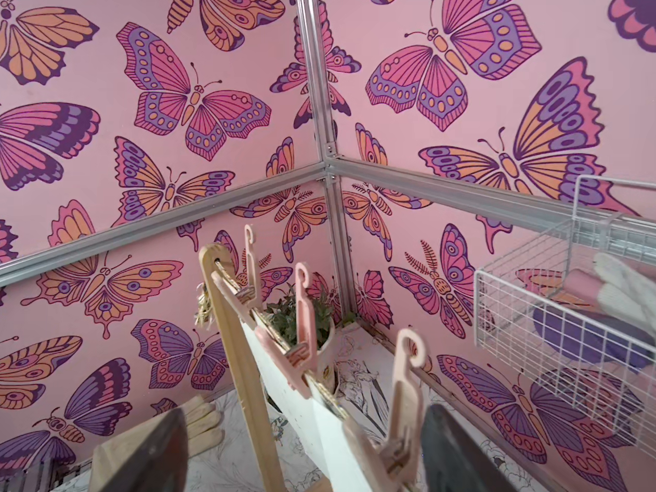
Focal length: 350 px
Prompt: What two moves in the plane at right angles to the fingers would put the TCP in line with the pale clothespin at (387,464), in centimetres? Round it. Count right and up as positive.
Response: +3, -5

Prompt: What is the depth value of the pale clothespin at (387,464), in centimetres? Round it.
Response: 14

